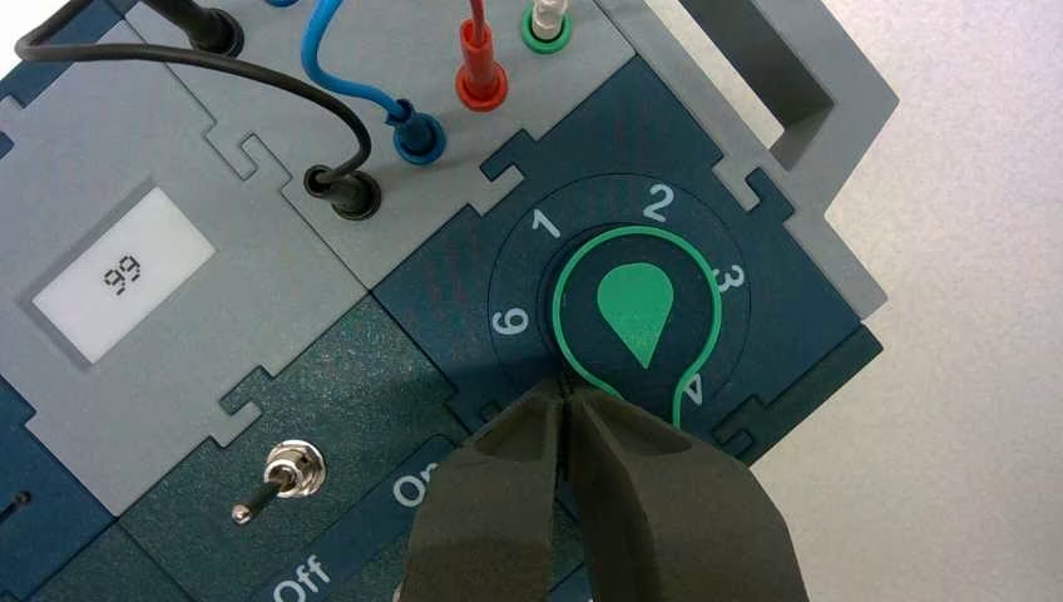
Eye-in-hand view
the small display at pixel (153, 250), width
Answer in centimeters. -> Approximately 2.3 cm
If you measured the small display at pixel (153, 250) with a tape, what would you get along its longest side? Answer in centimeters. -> Approximately 4.5 cm
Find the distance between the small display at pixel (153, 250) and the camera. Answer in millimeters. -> Approximately 138 mm
